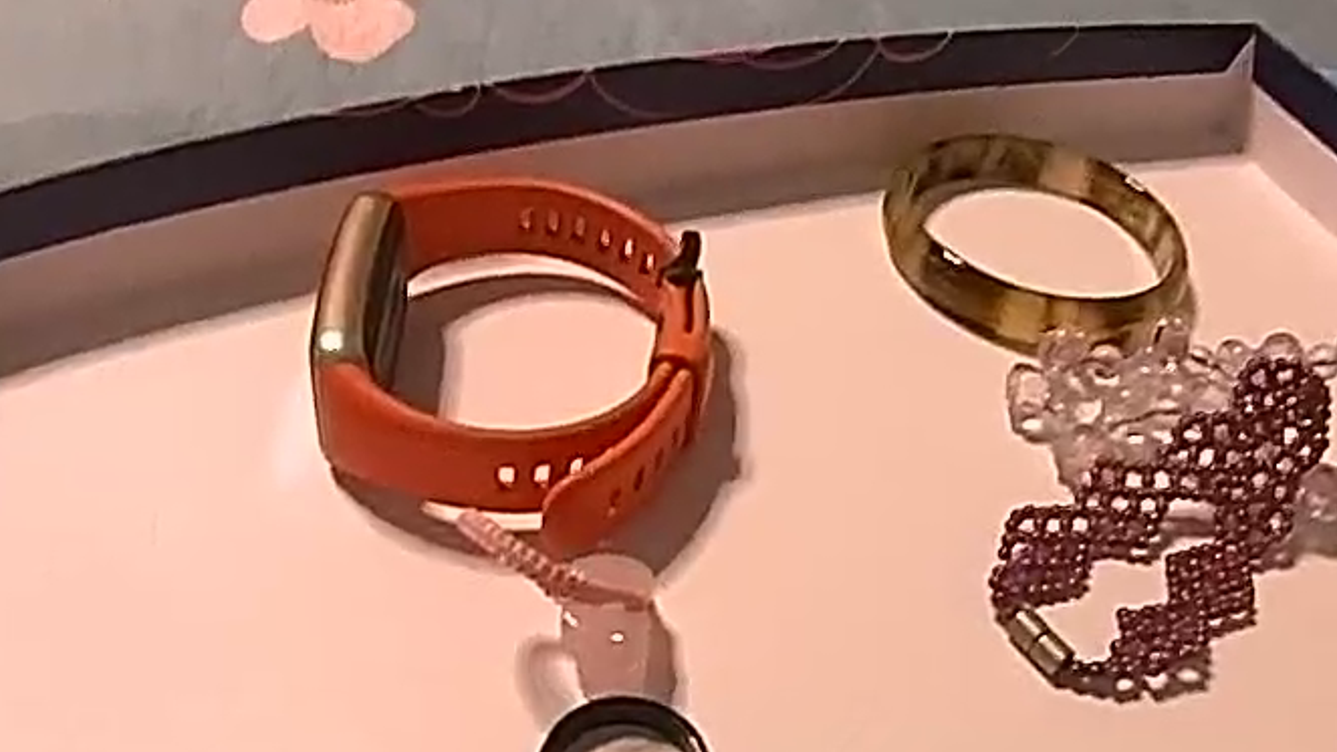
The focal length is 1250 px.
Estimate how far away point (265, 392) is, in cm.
19.4
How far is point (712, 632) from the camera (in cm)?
17.4
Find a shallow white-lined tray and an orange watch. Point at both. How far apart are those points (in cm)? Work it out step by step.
Shallow white-lined tray: pixel (247, 710), depth ≈ 15.6 cm
Orange watch: pixel (581, 472), depth ≈ 16.6 cm
Difference in the image plane ≈ 5.5 cm
Depth difference = 16.6 - 15.6 = 1.0 cm
Distance = sqrt(difference in the image plane^2 + depth difference^2) = sqrt(5.5^2 + 1.0^2) = 5.6 cm
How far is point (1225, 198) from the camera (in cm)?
26.9
